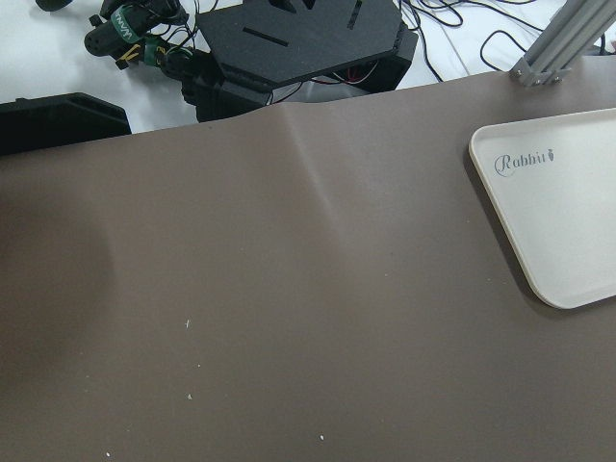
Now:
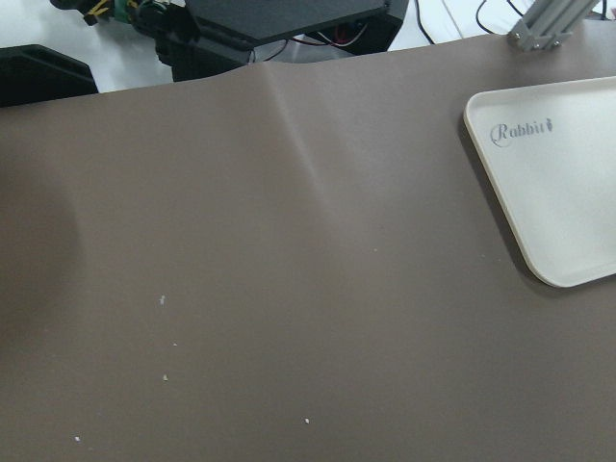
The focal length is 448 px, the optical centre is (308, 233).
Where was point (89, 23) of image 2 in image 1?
[120, 67]
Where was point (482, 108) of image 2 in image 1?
[487, 140]
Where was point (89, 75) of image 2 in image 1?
[124, 118]
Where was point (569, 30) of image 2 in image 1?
[568, 66]
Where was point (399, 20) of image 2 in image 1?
[408, 61]
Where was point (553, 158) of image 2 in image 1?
[556, 187]
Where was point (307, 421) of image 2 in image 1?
[322, 437]
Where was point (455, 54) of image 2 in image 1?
[460, 91]
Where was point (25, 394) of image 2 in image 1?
[65, 409]
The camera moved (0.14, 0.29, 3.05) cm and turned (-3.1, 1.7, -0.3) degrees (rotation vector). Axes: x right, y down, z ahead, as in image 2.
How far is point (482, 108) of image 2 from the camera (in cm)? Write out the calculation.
In image 1: (487, 140)
Lens distortion: small
Corrected for the turn = (487, 140) rotated by (3.1, -1.7, 0.3) degrees = (474, 117)
Shift in y = 117 - 108 = 9 px, too small to triangulate
Depth ~ 49.4 cm
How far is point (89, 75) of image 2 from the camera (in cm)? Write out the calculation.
In image 1: (124, 118)
Lens distortion: small
Corrected for the turn = (124, 118) rotated by (3.1, -1.7, 0.3) degrees = (106, 89)
Shift in x = 106 - 89 = 17 px
Pixels from centre = 106 - 308 = -202 px
Depth = (focal length * move right - pixels from centre * move ahead) / shift = (448 * 0.14 - (-202) * 3.05) / 17 = (62.72 - (-616.1)) / 17 = 678.82 / 17 = 39.9 cm
